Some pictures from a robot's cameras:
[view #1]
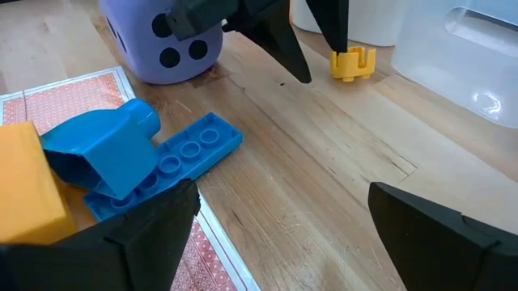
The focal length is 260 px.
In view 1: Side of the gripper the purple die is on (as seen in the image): left
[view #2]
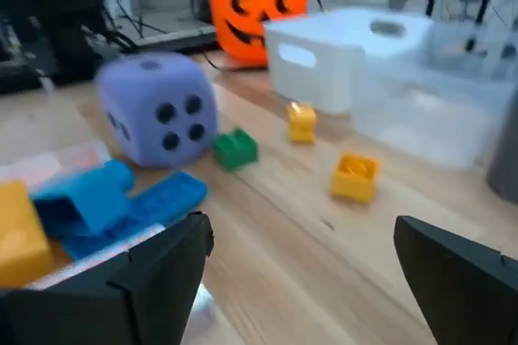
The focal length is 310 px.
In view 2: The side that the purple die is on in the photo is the left.
